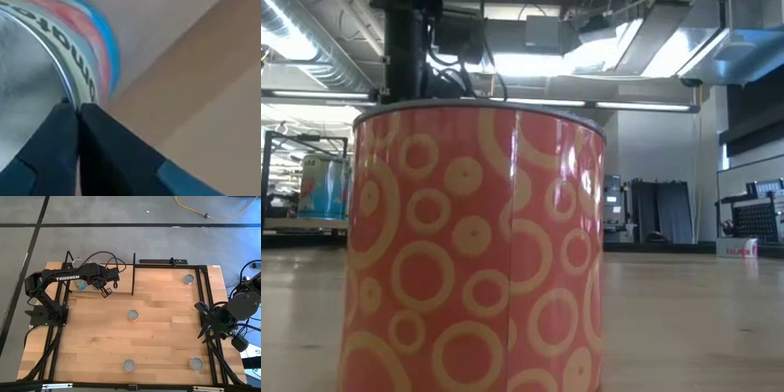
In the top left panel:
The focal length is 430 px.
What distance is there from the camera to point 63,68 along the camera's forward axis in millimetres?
114

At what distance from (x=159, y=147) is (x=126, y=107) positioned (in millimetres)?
29

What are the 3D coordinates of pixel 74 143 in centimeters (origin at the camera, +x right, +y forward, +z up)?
(-1.1, 8.3, -0.9)

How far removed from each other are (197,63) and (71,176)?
0.178 m

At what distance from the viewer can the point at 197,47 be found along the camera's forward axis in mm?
237

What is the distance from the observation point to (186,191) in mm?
69

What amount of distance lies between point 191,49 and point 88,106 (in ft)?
0.468

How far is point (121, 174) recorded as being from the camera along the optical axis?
0.238ft

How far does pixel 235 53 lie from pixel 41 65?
0.138 m

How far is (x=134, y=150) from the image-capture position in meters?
0.082

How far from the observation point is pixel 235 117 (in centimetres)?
24.4

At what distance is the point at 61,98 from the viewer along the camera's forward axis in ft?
0.405

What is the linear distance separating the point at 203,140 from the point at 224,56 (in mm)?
48

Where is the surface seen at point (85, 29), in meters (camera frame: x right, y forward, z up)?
(-0.017, 0.161, 0.026)

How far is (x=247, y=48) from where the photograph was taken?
234 mm

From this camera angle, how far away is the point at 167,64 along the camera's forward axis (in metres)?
0.242

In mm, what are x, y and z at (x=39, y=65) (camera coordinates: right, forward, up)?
(-26, 122, 9)
